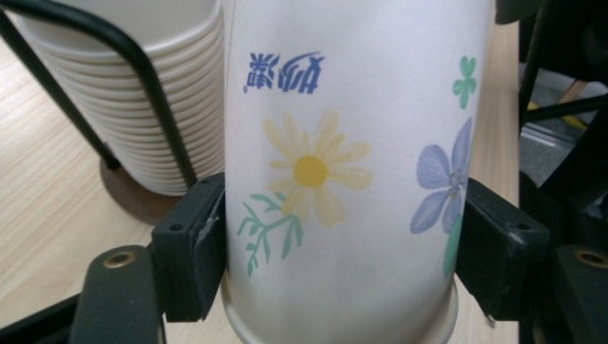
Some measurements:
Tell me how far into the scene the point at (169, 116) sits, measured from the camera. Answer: In this image, the depth of the point at (169, 116) is roughly 11.7 centimeters.
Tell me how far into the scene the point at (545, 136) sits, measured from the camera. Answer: In this image, the depth of the point at (545, 136) is roughly 118.7 centimeters.
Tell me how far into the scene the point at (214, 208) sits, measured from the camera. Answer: In this image, the depth of the point at (214, 208) is roughly 7.3 centimeters.
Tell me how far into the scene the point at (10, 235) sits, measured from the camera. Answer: In this image, the depth of the point at (10, 235) is roughly 17.2 centimeters.
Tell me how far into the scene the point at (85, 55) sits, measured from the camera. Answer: In this image, the depth of the point at (85, 55) is roughly 10.2 centimeters.
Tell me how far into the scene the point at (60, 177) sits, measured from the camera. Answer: In this image, the depth of the point at (60, 177) is roughly 19.5 centimeters.
